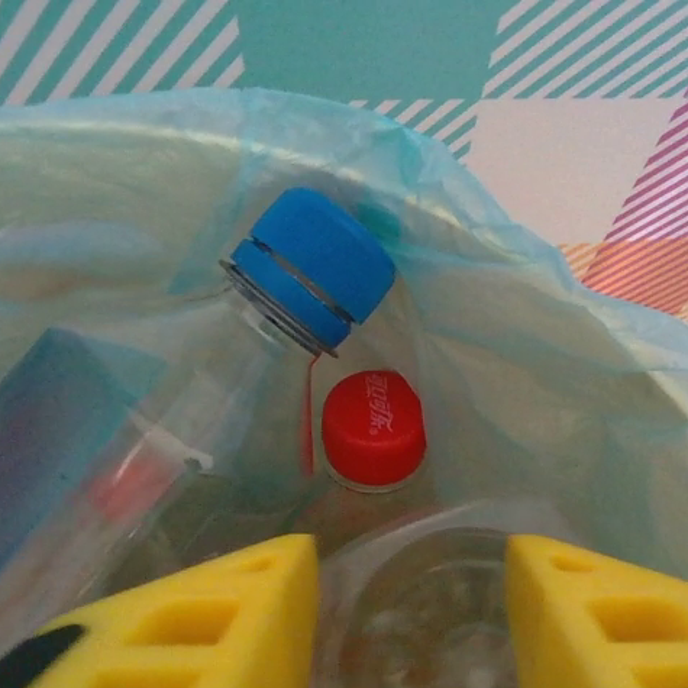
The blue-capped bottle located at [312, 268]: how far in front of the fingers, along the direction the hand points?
3.5 cm
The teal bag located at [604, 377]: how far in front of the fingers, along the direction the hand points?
2.4 cm
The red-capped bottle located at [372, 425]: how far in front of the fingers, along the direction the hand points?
5.8 cm
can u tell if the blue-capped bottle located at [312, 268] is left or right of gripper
left
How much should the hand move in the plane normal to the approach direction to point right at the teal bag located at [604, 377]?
right by 3.6 cm, up by 2.2 cm
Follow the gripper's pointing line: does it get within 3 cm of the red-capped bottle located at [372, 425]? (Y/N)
Y
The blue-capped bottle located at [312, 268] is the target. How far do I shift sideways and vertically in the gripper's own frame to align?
left by 1.9 cm, up by 3.9 cm
